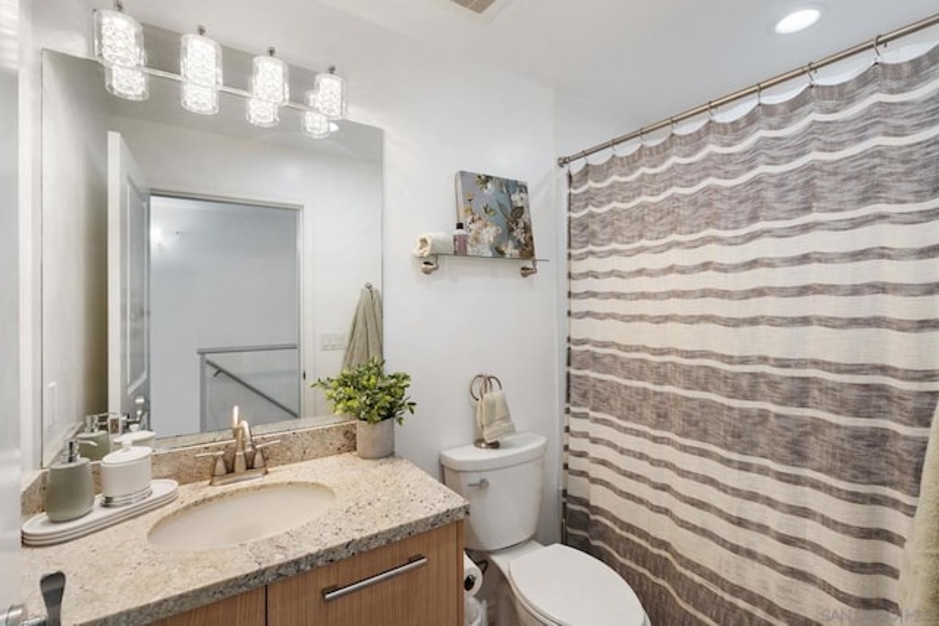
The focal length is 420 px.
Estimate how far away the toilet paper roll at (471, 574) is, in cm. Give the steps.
Edge pixels: (469, 556), (469, 595)
Real size ~ 11.9 cm
Apparent size = 595 - 556 = 39 px
Depth = focal length * real size / apparent size = 420 * 11.9 / 39 = 128.2 cm
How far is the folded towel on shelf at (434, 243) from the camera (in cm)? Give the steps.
Edge pixels: (416, 246), (453, 243)
Real size ~ 13.8 cm
Apparent size = sqrt((453 - 416)**2 + (246 - 243)**2) = 37 px
Depth = focal length * real size / apparent size = 420 * 13.8 / 37 = 156.6 cm
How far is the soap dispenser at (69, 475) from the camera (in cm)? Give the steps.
Edge pixels: (70, 439), (70, 521)
Real size ~ 18.5 cm
Apparent size = 521 - 439 = 82 px
Depth = focal length * real size / apparent size = 420 * 18.5 / 82 = 94.8 cm
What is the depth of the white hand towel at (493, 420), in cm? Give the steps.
Edge pixels: (494, 390), (494, 442)
Real size ~ 19.9 cm
Apparent size = 442 - 390 = 52 px
Depth = focal length * real size / apparent size = 420 * 19.9 / 52 = 160.7 cm
